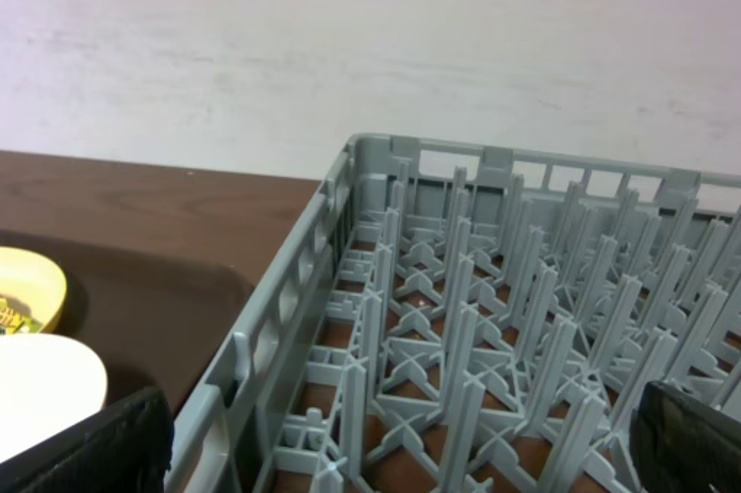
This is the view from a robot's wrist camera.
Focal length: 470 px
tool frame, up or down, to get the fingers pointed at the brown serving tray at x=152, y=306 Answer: down
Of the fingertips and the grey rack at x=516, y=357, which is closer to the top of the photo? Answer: the grey rack at x=516, y=357
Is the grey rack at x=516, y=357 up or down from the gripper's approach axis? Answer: down
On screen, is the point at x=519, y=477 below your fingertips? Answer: yes
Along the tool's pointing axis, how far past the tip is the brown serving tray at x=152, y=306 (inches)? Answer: 9.7
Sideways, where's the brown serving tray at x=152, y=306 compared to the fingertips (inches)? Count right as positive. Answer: -7.5
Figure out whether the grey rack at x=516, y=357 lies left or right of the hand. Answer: right
